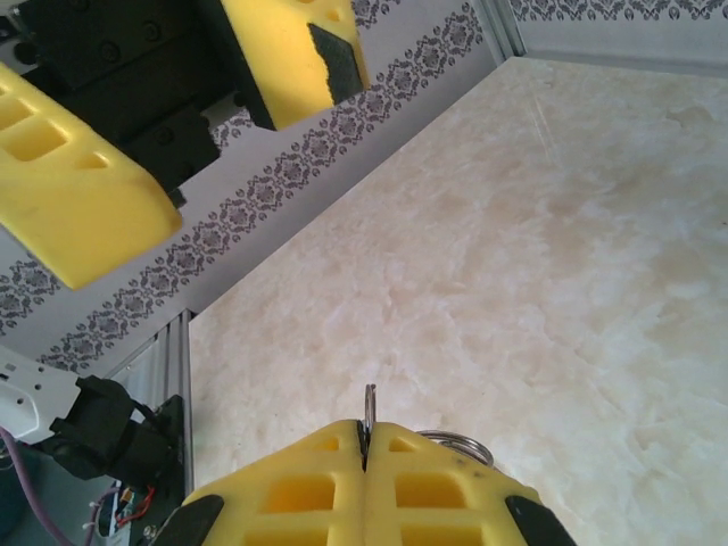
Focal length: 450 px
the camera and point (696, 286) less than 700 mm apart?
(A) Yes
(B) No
(A)
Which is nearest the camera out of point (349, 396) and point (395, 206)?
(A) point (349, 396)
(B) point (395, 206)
(A)
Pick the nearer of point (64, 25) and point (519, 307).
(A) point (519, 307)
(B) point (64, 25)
(B)
